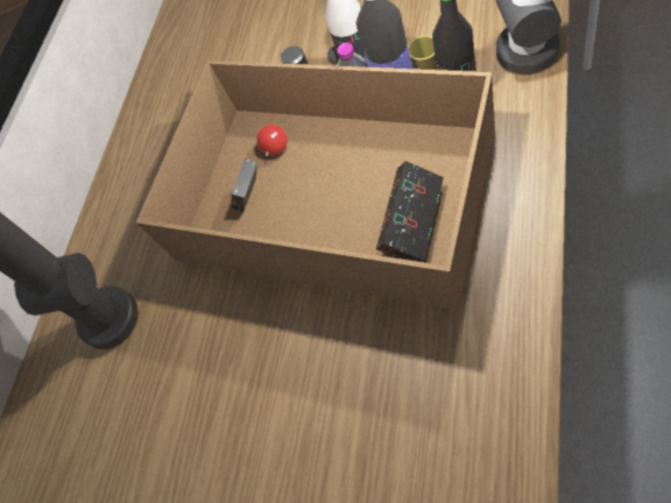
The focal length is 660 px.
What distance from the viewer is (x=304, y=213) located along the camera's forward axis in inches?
53.58

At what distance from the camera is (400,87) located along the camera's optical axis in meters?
1.29

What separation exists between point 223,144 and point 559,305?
2.622ft

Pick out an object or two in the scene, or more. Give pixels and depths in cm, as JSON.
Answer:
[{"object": "bottle", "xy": [452, 34], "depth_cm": 120.4}, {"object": "cup", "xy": [422, 50], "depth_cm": 142.2}, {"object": "box", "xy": [244, 185], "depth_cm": 133.5}]

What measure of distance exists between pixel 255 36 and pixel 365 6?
1.680 feet

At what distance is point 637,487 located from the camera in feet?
6.07

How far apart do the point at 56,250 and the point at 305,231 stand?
57.3cm

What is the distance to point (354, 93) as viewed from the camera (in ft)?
4.43

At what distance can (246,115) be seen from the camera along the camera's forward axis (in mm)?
1517

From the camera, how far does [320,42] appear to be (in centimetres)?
156.5

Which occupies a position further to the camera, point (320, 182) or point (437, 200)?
point (320, 182)

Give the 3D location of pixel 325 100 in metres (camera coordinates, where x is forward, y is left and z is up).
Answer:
(1.399, 0.021, 0.324)

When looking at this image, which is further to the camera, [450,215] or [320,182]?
[320,182]

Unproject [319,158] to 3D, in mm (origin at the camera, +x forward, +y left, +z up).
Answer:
(1412, 34, 200)

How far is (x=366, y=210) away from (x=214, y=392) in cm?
46.0

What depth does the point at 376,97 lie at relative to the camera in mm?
1341

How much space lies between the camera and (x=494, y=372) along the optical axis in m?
1.14

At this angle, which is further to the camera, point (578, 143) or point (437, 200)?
point (578, 143)
